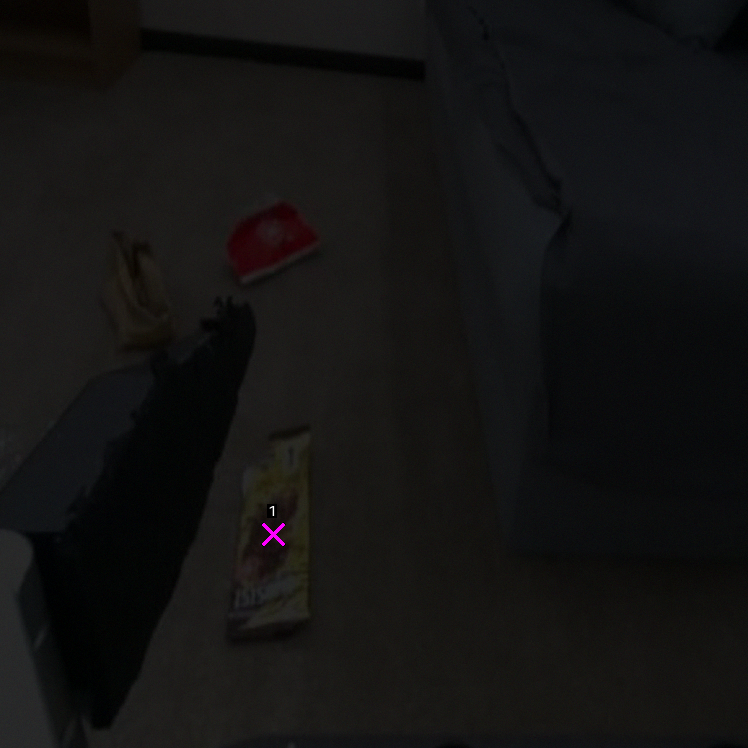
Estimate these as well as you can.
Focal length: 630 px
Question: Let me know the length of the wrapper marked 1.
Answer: About 7.9 inches.

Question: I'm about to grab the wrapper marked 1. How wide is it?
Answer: About 3.1 inches.

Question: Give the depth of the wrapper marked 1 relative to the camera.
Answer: About 25.9 inches.

